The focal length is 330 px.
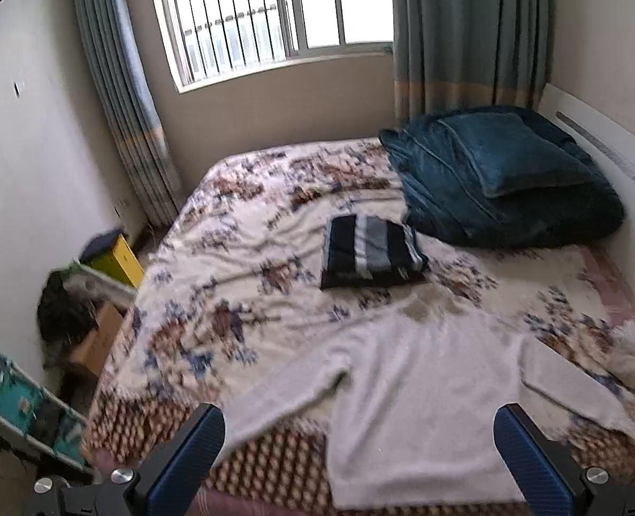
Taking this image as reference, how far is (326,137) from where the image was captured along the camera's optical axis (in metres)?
2.06

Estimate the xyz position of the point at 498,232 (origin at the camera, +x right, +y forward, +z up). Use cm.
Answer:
(57.6, 94.6, 10.0)

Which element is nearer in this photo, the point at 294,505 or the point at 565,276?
the point at 294,505

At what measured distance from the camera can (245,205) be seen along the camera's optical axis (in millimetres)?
1508

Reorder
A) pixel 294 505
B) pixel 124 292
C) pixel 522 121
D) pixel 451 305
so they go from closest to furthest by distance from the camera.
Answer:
pixel 294 505 < pixel 451 305 < pixel 522 121 < pixel 124 292

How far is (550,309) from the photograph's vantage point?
0.79m

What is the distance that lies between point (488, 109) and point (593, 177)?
2.349 feet

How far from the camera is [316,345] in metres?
0.83

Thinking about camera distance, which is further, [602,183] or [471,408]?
[602,183]

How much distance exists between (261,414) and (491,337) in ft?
2.02

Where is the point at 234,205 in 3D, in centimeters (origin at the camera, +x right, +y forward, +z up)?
(-40.1, 153.9, 25.7)

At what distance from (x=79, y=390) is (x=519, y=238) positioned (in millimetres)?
2284

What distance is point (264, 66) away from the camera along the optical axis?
1844 millimetres

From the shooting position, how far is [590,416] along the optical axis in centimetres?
50.5

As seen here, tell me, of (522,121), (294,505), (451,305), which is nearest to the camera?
(294,505)

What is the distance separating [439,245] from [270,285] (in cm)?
57.4

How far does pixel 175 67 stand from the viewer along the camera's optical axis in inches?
73.19

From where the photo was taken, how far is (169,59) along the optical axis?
5.821 ft

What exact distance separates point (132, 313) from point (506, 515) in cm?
135.3

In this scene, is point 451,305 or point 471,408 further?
point 451,305

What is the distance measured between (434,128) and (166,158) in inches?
70.78

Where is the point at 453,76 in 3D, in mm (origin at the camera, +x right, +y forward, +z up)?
(724, 1560, 1069)

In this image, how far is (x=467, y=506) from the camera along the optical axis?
0.47 meters
